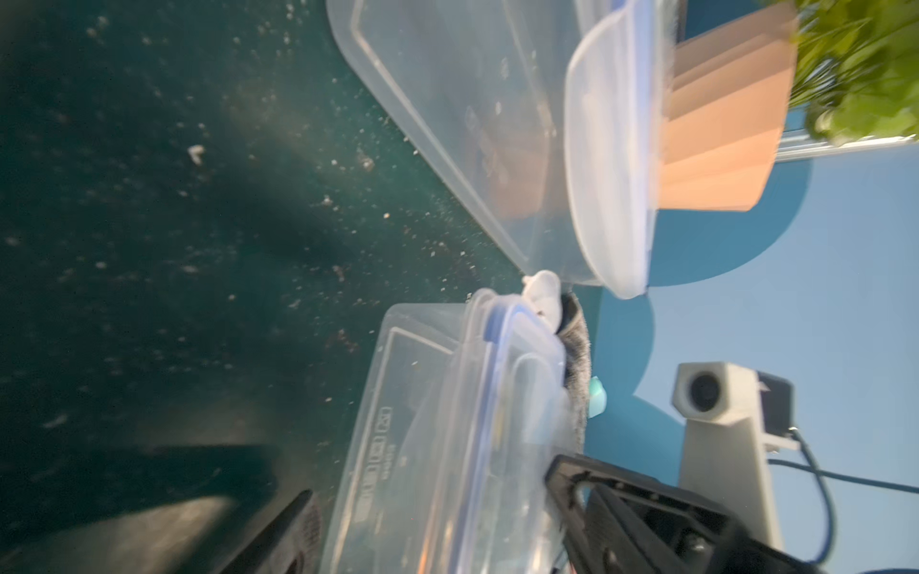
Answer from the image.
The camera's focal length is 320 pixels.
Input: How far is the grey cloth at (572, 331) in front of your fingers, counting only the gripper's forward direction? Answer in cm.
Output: 22.5 cm.
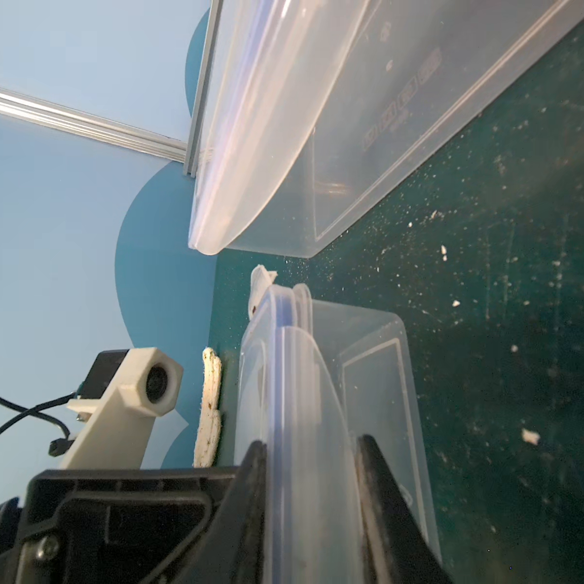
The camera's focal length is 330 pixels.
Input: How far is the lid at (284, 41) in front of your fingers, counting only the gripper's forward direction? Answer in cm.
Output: 4.0 cm.
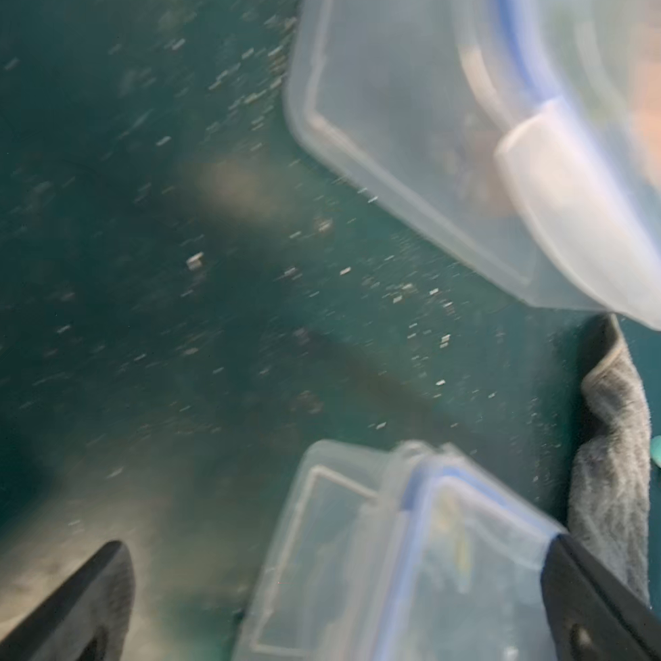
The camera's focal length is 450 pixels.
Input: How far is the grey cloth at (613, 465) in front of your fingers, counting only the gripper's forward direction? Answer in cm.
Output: 17.2 cm.
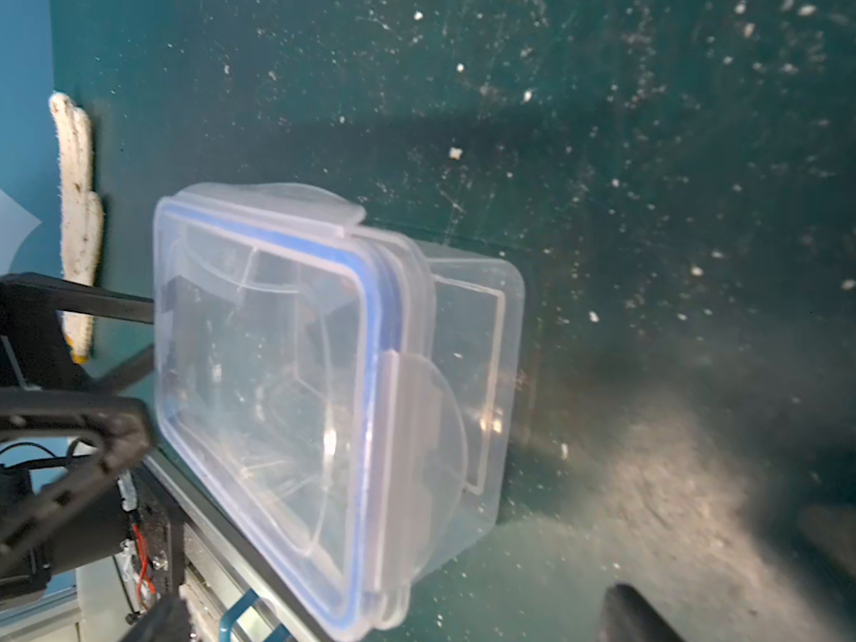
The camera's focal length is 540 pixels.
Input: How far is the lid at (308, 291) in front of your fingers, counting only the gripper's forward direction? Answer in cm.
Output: 5.5 cm.
